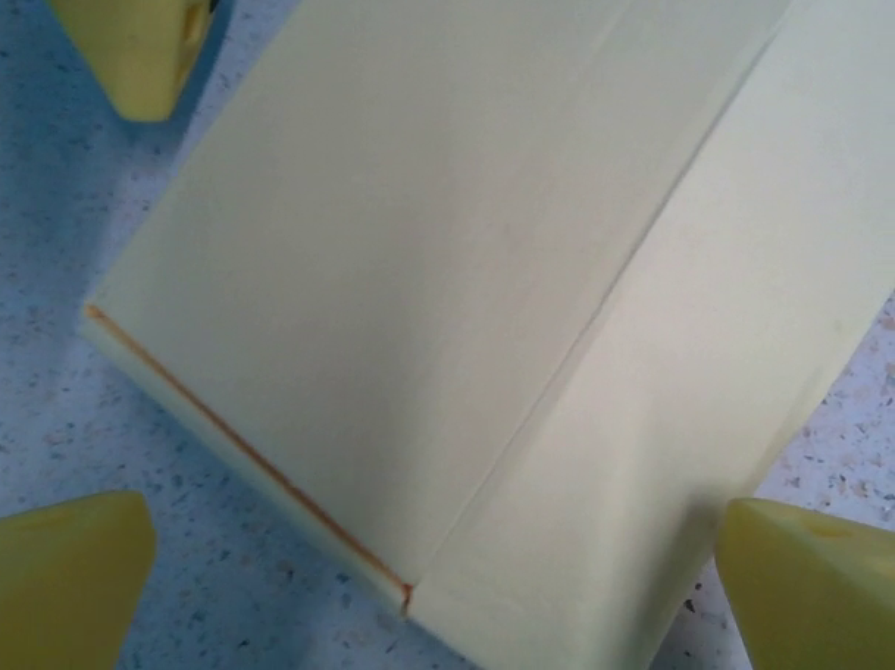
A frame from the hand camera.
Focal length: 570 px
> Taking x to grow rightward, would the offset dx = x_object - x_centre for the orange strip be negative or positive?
Negative
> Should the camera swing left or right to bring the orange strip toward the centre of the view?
Left
